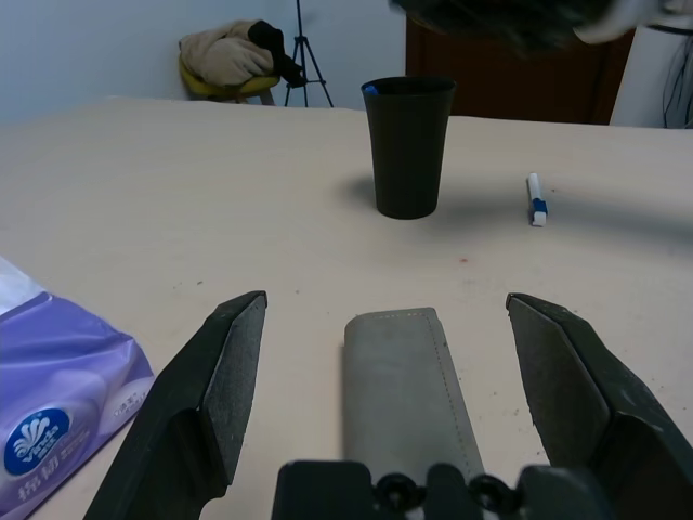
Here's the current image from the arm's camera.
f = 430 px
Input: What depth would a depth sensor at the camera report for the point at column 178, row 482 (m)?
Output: Around 0.074 m.
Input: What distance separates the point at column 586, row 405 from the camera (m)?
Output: Around 0.080 m.
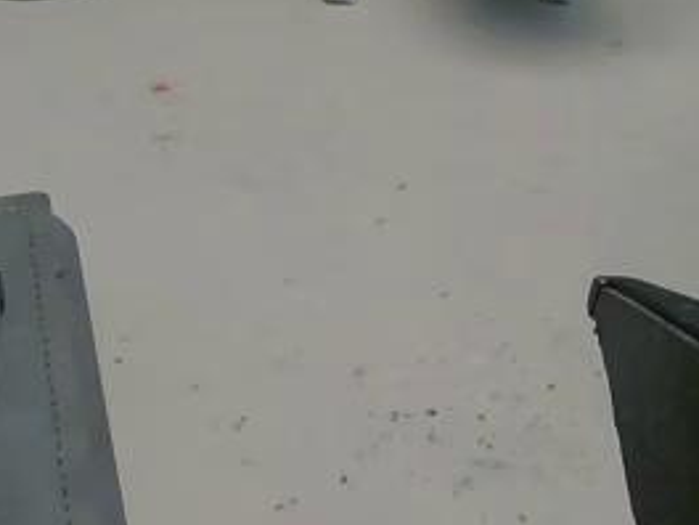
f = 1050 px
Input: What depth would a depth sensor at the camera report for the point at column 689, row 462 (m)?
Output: Around 0.103 m.
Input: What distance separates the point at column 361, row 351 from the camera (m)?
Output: Around 0.248 m.
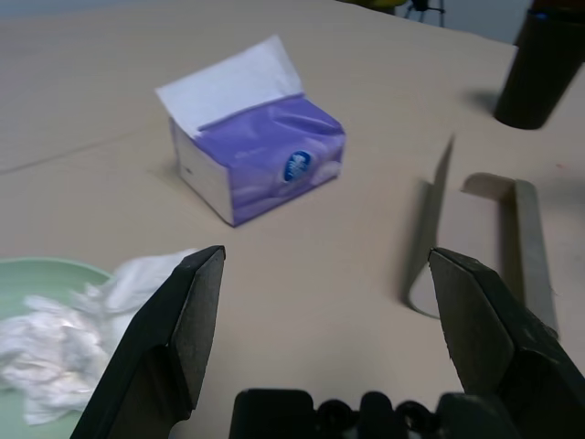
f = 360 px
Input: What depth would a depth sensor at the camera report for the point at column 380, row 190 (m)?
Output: Around 0.325 m.
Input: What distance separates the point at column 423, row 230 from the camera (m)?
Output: Around 0.285 m.
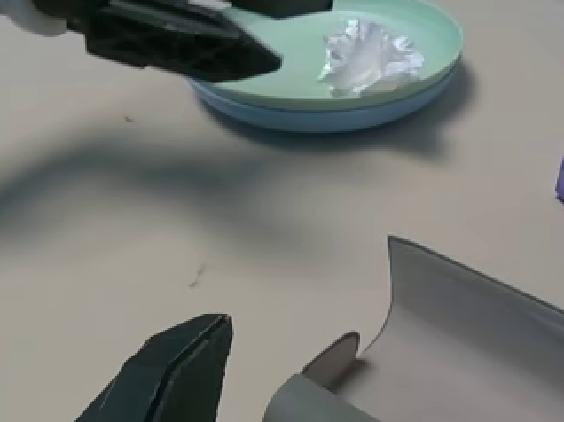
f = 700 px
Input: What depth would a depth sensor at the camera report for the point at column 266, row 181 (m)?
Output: Around 0.402 m.
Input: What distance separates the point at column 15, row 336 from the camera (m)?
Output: Around 0.314 m.
